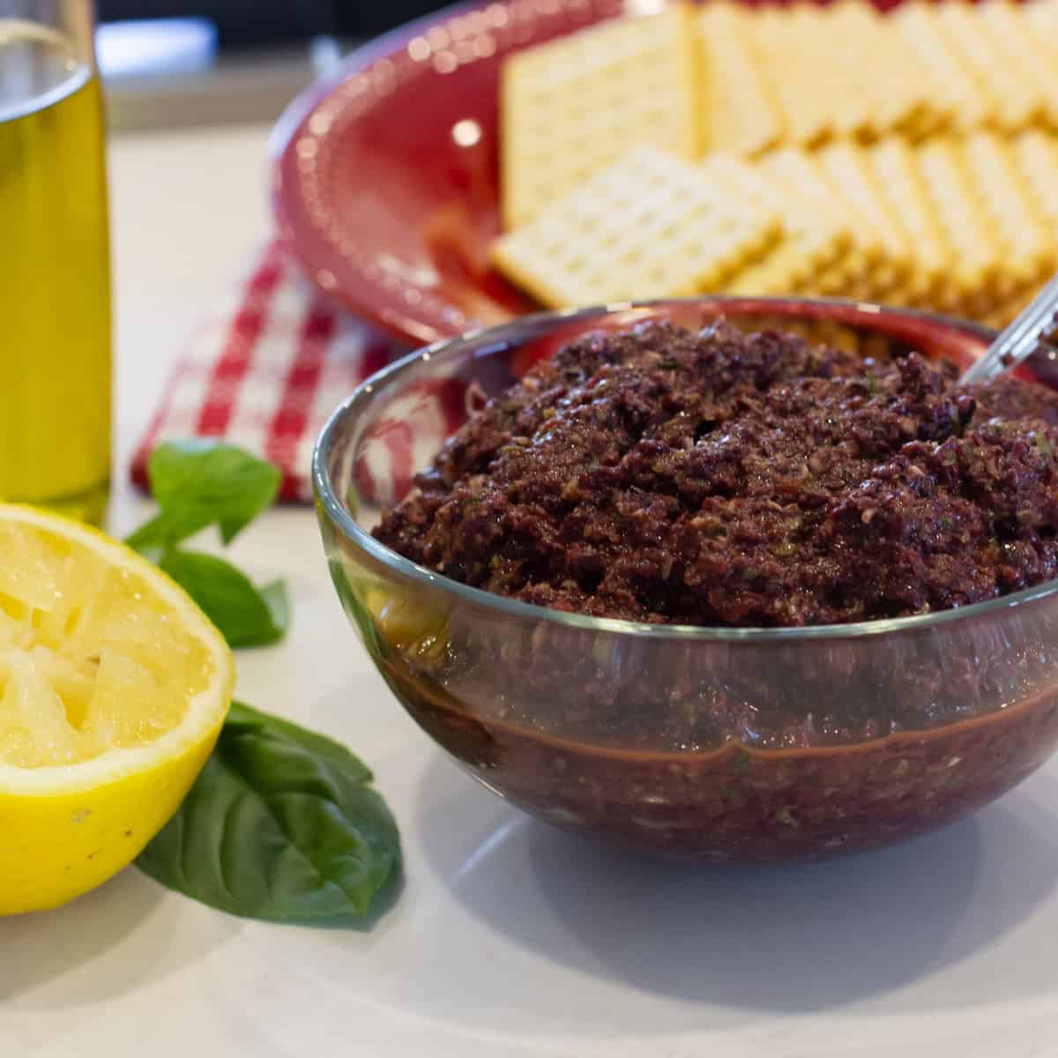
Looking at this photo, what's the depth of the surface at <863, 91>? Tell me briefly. The depth is 574 millimeters.
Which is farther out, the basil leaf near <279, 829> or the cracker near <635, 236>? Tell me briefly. I think the cracker.
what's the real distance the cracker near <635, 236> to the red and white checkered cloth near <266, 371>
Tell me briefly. About 86 millimeters, straight-line.
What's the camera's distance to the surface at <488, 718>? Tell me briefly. Around 339 millimeters.
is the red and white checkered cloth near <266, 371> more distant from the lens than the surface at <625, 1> nope
